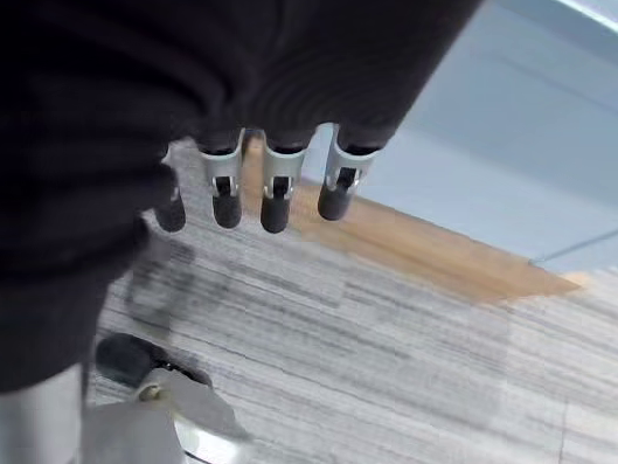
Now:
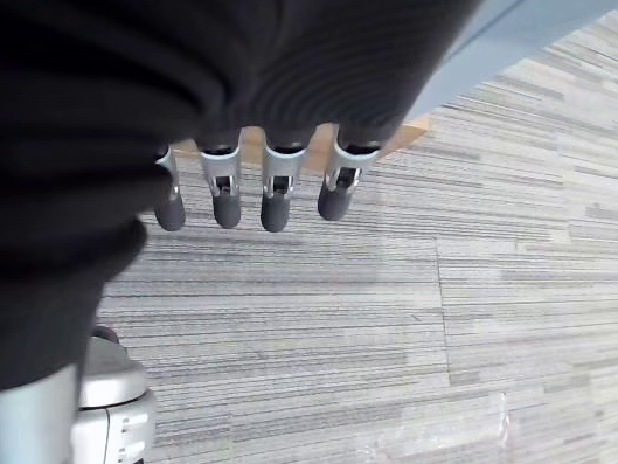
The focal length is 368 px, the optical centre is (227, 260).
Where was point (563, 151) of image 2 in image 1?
out of view
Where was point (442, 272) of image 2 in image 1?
[566, 445]
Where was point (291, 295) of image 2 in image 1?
[384, 408]
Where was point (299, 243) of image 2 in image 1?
[407, 356]
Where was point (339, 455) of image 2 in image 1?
out of view
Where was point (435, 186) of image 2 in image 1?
[576, 344]
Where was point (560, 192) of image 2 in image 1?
out of view
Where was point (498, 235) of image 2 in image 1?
out of view
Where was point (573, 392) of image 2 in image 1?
out of view
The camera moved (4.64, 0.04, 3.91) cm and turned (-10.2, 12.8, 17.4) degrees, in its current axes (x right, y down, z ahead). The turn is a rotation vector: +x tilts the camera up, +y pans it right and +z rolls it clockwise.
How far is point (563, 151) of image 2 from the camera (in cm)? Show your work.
In image 1: out of view, so can't triangulate
Depth: about 94.7 cm
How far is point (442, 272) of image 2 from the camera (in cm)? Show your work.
In image 1: (566, 445)
Lens distortion: small
Corrected for the turn = (566, 445) rotated by (10.2, -12.8, -17.4) degrees = (450, 273)
Shift in x = 450 - 442 = 8 px, too small to triangulate
Depth: about 76.7 cm
